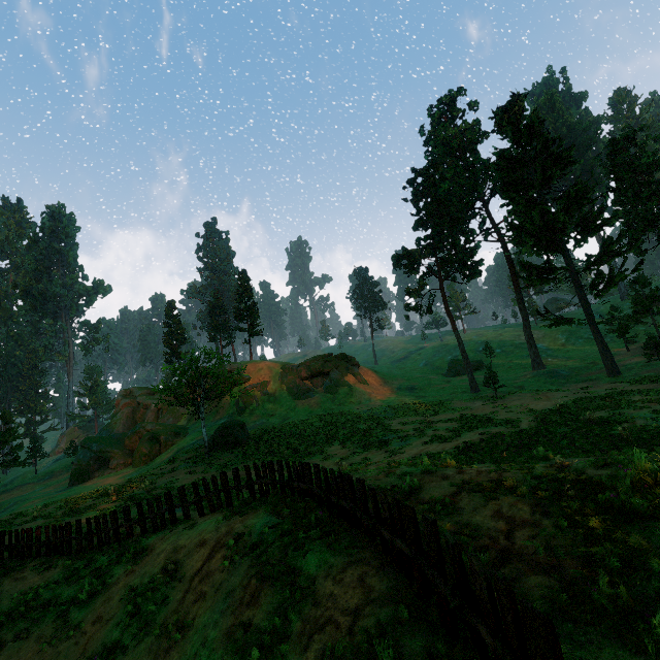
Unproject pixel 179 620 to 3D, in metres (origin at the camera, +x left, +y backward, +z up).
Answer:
(3.39, -7.45, -6.56)

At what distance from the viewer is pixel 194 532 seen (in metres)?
10.5

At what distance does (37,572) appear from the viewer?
1270cm

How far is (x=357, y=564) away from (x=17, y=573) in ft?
51.1

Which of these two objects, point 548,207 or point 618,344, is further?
point 618,344

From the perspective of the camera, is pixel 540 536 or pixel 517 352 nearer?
pixel 540 536

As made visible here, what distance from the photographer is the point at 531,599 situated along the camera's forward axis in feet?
14.2

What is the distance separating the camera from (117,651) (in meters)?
7.99

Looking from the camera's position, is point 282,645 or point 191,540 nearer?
point 282,645

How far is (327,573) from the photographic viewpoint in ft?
19.6

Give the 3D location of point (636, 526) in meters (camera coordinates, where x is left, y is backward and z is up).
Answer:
(-4.68, -5.04, -3.00)

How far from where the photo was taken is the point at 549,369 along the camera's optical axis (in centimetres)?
3941

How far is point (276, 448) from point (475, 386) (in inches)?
933

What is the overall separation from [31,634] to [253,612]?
9.20 metres

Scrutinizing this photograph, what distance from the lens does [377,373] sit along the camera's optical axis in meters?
52.1

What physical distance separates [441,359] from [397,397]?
2729 cm

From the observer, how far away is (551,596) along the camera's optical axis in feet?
14.0

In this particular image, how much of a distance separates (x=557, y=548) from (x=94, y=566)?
14.7 metres

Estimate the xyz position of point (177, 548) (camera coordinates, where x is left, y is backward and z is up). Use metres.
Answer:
(4.66, -10.10, -6.68)

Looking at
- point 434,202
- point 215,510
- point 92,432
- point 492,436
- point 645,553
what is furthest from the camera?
point 92,432

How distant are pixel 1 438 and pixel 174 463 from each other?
3445 cm

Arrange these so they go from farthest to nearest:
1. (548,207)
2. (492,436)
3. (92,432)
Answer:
(92,432) > (548,207) > (492,436)

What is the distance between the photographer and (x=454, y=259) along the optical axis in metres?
42.5
